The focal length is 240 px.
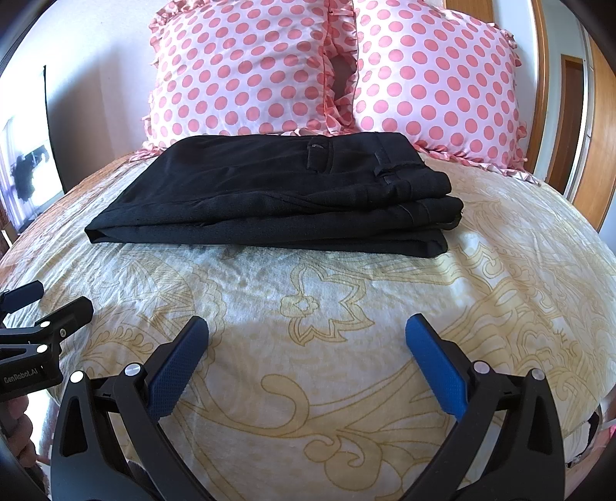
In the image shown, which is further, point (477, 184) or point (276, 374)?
point (477, 184)

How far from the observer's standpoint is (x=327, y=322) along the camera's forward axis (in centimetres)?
10.9

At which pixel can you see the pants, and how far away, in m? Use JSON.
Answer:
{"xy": [269, 200], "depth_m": 0.137}

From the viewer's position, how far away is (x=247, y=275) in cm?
13.3

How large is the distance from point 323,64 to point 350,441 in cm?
52.5

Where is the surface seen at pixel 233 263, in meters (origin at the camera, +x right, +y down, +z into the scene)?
(-0.045, 0.008, 0.141)

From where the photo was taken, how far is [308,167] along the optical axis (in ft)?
0.67

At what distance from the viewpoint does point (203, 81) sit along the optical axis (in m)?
0.35

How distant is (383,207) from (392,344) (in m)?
0.08

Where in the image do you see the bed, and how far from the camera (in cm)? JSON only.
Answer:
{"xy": [346, 327], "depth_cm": 10.6}

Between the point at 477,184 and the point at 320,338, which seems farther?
the point at 477,184

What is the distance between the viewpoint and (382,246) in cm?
14.2

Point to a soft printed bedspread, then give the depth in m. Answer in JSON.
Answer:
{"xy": [327, 308], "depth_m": 0.115}

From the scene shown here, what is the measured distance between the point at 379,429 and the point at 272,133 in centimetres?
43.8

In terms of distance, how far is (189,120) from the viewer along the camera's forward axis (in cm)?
38.4

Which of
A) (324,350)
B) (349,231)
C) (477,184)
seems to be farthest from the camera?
(477,184)

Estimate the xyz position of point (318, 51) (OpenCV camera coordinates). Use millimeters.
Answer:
(21, -382, 336)

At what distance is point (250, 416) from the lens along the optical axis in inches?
2.94

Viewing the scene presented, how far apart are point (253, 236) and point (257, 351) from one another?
0.233ft

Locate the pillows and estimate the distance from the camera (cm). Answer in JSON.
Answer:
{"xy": [246, 65], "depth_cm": 33.6}

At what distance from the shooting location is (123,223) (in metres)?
0.15
